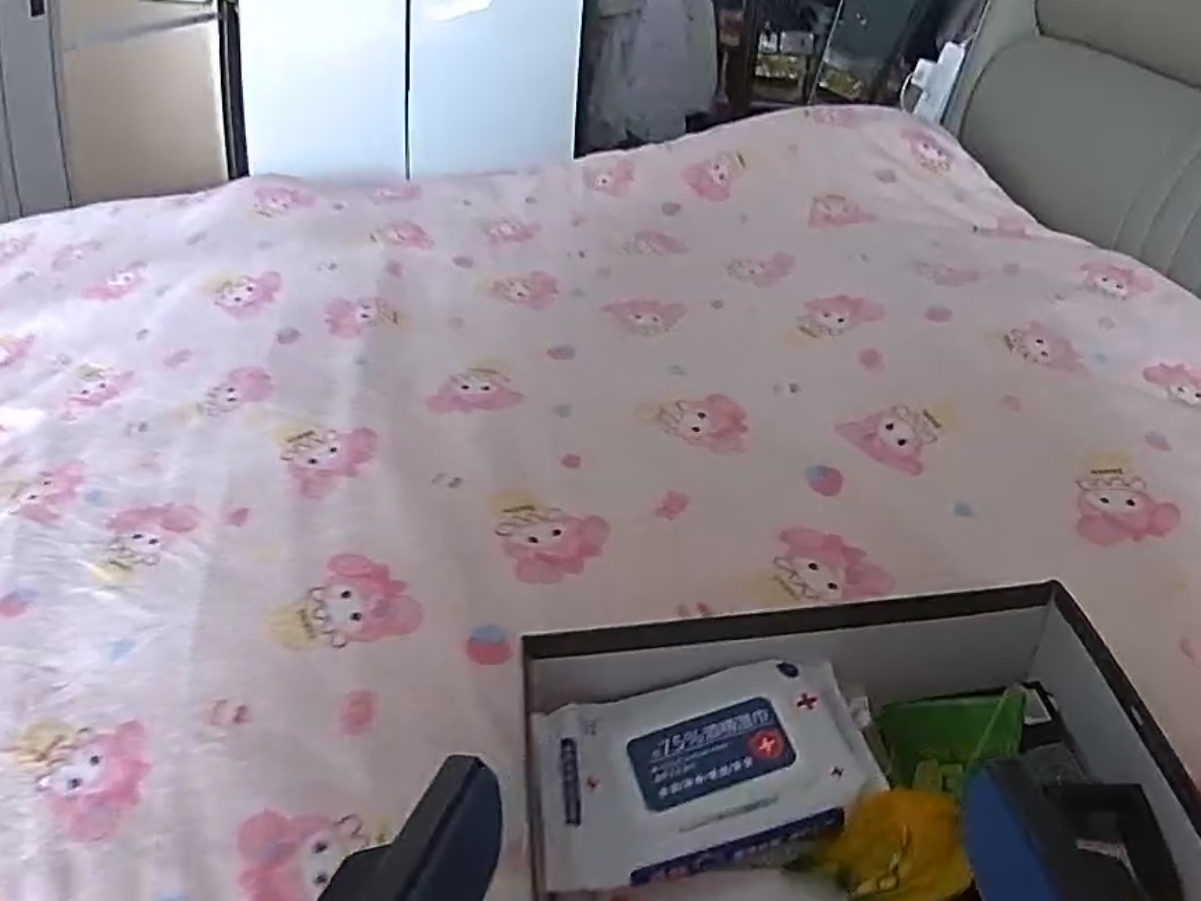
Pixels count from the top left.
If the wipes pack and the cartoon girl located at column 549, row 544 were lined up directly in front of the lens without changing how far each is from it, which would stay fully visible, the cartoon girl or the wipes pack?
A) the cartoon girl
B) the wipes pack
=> B
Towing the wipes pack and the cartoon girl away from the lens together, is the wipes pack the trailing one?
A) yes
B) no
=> A
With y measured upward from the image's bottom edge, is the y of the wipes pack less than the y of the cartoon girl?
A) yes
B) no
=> A
